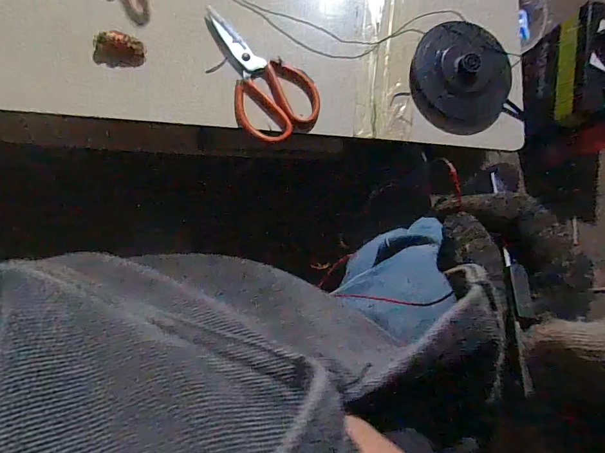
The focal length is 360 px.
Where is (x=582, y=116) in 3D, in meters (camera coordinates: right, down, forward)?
(0.604, -0.238, 0.784)

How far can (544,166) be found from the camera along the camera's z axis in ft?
2.882

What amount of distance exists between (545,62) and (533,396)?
987mm

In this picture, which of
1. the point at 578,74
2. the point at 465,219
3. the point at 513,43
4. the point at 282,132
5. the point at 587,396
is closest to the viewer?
the point at 587,396

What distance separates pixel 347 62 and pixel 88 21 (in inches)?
13.18

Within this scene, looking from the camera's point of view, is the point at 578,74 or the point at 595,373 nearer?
the point at 595,373

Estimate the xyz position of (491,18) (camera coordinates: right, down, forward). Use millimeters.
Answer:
(278, -306, 535)

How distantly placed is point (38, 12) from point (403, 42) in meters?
0.468

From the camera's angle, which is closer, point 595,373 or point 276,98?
point 595,373

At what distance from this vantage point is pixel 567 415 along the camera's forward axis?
0.116 metres

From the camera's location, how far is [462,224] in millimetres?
215

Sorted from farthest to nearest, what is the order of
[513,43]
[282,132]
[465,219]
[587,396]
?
[513,43] → [282,132] → [465,219] → [587,396]

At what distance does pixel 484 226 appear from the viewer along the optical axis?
8.62 inches

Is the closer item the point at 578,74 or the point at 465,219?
the point at 465,219

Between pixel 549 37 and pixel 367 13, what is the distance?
24.17 inches

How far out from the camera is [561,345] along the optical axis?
12.5cm

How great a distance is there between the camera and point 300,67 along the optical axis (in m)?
0.488

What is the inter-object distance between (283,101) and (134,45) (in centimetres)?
19.4

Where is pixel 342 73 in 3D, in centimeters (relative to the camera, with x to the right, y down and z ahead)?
(5.3, -20.6, 49.1)

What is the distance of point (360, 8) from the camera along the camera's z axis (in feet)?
1.639

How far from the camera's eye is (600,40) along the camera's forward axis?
2.484ft

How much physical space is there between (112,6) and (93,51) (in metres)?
0.065

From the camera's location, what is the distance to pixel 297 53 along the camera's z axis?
488mm
